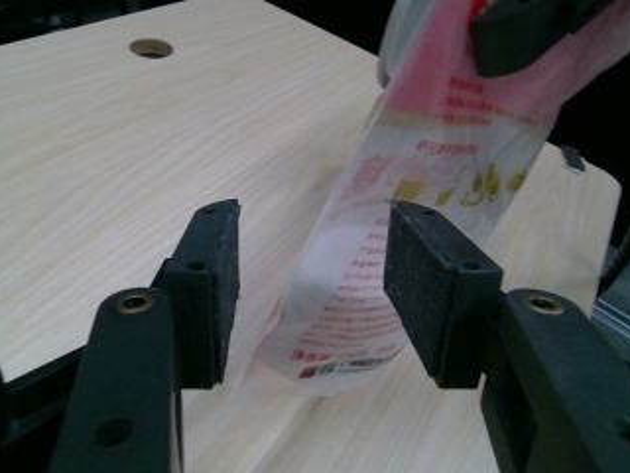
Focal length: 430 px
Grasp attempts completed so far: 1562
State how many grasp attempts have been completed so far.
1562 grasp attempts have been completed so far.
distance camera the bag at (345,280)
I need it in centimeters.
Roughly 16.2 cm.
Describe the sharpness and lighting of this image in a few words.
Slightly blurry and dimly lit.
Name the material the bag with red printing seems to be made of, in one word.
Plastic
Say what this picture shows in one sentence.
Black gripper fingers are in front of a translucent plastic bag with red printing, held up over a pale wood-grain table by another dark gripper.
